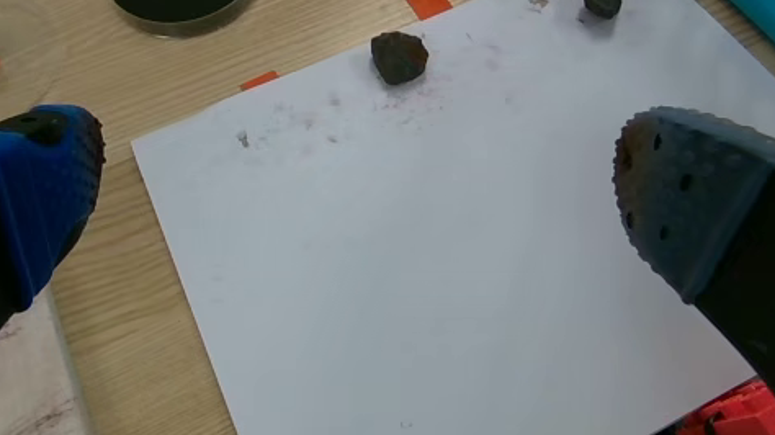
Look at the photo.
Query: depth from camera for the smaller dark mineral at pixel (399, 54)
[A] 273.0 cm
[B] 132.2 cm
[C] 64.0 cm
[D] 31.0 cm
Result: D
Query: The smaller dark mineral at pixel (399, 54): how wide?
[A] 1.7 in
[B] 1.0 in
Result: B
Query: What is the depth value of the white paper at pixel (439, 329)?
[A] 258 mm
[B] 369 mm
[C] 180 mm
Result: A
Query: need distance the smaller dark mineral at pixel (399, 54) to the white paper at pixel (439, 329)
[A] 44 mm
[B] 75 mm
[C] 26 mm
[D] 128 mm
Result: D
